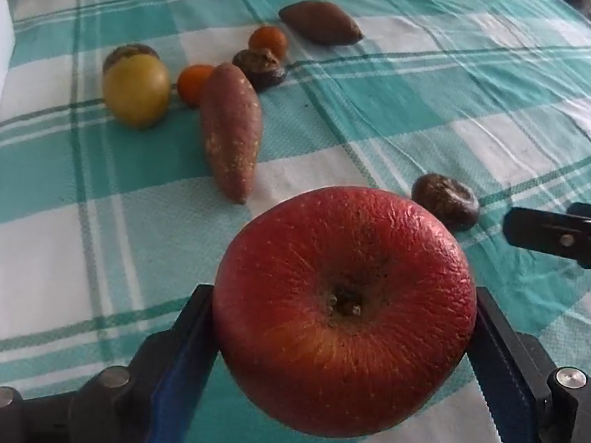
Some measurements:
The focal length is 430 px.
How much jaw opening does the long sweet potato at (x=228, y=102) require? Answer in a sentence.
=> The long sweet potato at (x=228, y=102) is roughly 1.5 inches across.
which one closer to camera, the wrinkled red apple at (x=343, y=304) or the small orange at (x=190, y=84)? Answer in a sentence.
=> Looking at the wrinkled red apple at (x=343, y=304) and the small orange at (x=190, y=84), what sits nearer the lens is the wrinkled red apple.
